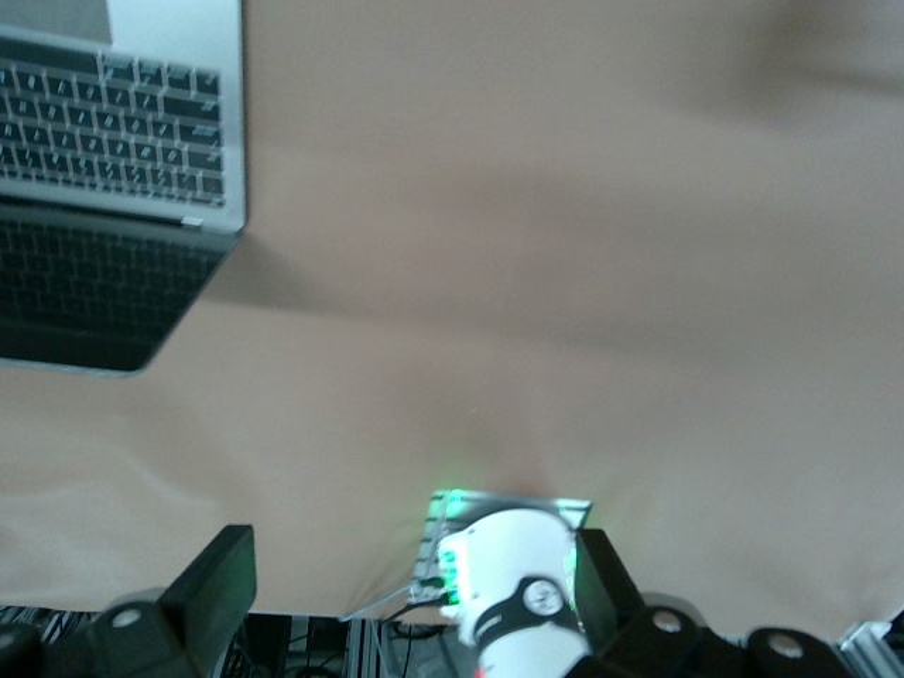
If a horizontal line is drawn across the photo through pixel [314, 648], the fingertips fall above it.
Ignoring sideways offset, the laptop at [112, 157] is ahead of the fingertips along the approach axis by 0.272 metres.
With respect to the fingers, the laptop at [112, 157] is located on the left.
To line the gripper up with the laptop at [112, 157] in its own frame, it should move 0.248 metres left and 0.170 metres up.
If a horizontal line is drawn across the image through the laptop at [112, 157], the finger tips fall below it.
